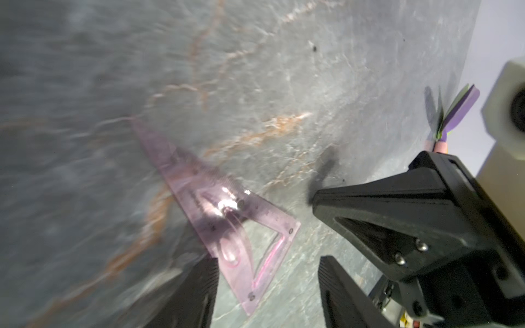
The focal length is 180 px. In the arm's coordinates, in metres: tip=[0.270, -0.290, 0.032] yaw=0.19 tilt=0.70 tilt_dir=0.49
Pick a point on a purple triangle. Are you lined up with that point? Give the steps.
Purple triangle: at (204, 193)
Where the gripper would land if lowered straight down: (244, 245)
Gap right in the image ≈ -0.021 m
Gap up in the image ≈ 0.038 m
Image right, in the arm's axes = (cos(yaw), sin(yaw)) = (cos(0.19), sin(0.19)) = (0.982, 0.189)
Image up, in the arm's axes = (-sin(yaw), cos(yaw)) = (-0.189, 0.982)
Move = gap right × image right + gap up × image up = -0.021 × (0.982, 0.189) + 0.038 × (-0.189, 0.982) = (-0.028, 0.033) m
New position = tip + move = (0.270, -0.290) + (-0.028, 0.033) = (0.242, -0.257) m
Length of the move = √((-0.028)² + 0.033²) = 0.043 m
Lined up (within 0.02 m)? 0.043 ≥ 0.02, so no
